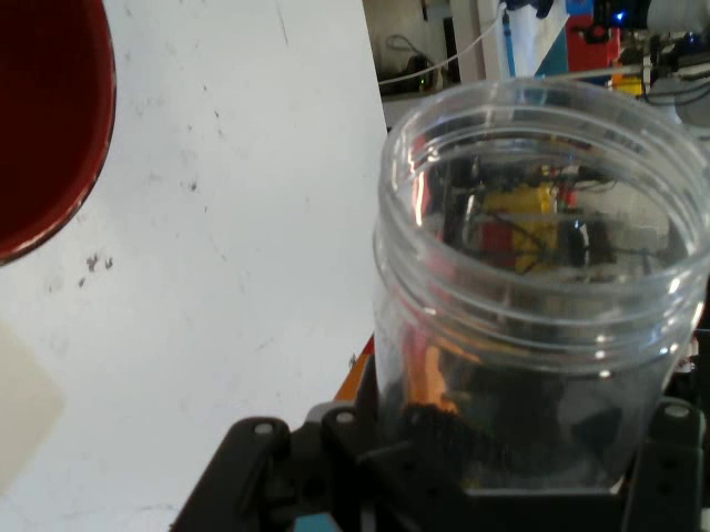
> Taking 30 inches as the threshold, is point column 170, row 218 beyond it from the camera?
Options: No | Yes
No
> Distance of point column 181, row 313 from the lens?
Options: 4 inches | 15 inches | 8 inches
15 inches
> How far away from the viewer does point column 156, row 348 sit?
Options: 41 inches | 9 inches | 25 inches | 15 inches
15 inches
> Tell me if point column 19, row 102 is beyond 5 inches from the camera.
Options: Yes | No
Yes
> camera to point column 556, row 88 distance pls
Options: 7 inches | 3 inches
7 inches
